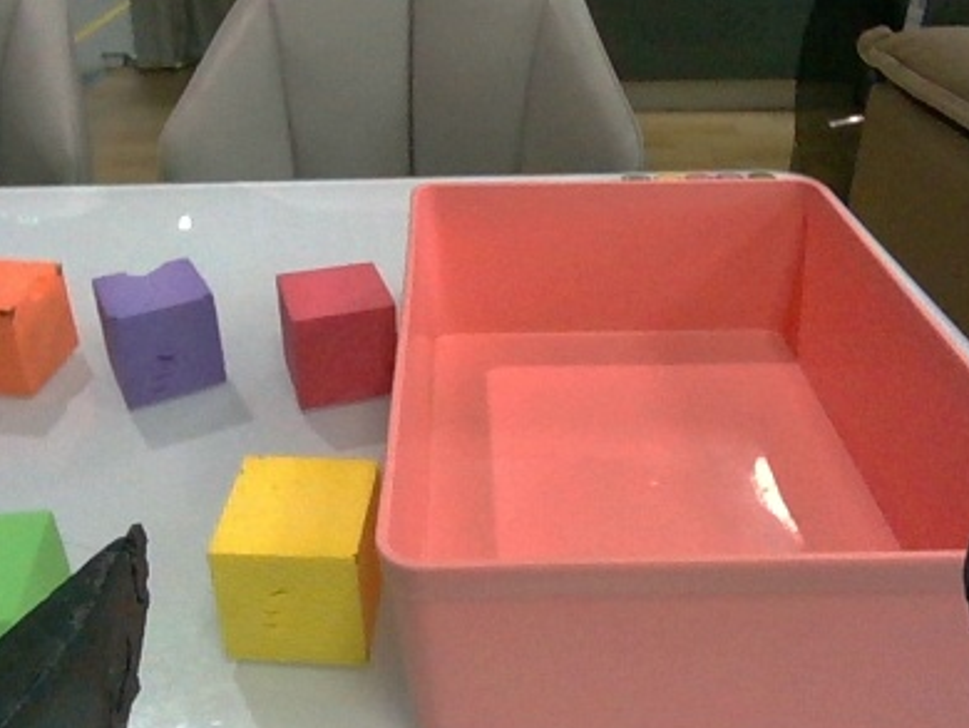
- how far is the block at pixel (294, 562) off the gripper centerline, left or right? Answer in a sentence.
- The left/right displacement of the block at pixel (294, 562) relative to the tool tip is 6.3 cm to the left.
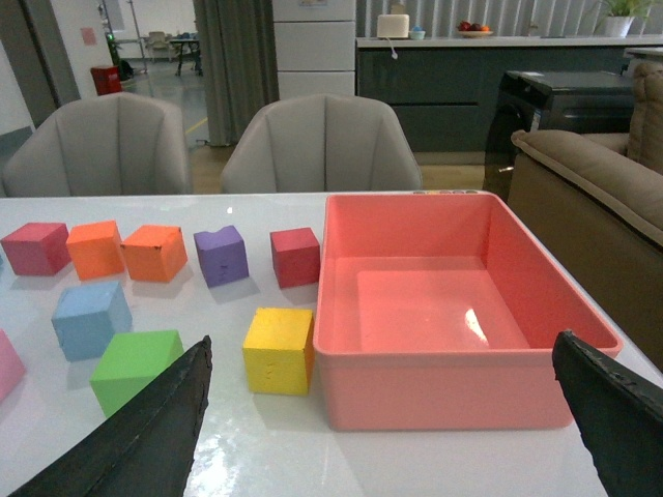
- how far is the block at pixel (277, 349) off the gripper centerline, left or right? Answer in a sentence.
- The left/right displacement of the block at pixel (277, 349) relative to the tool tip is 5.9 cm to the left.
